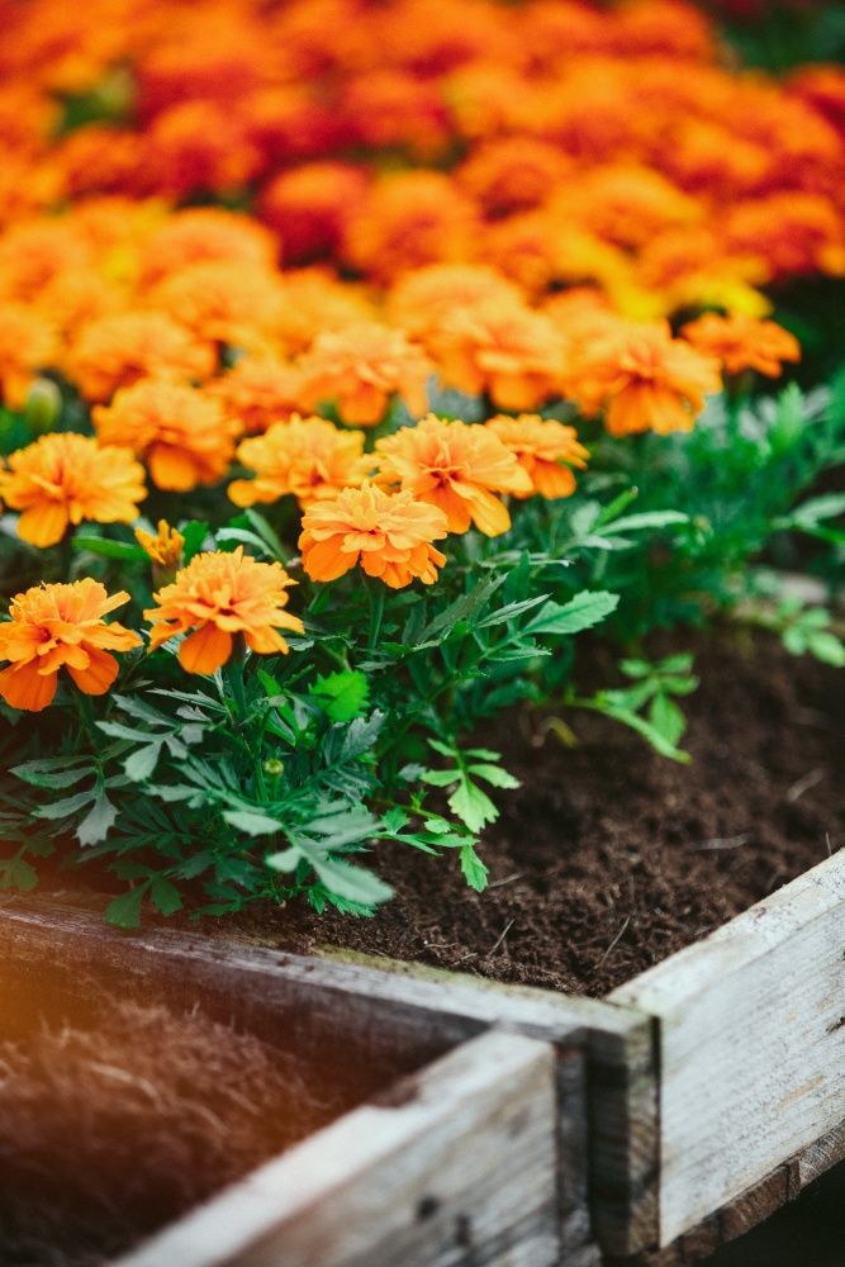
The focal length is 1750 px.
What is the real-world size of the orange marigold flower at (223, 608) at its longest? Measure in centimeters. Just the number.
4
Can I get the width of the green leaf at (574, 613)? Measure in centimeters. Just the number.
1
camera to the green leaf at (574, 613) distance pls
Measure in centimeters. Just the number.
57
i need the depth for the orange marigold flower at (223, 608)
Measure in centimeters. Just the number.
50
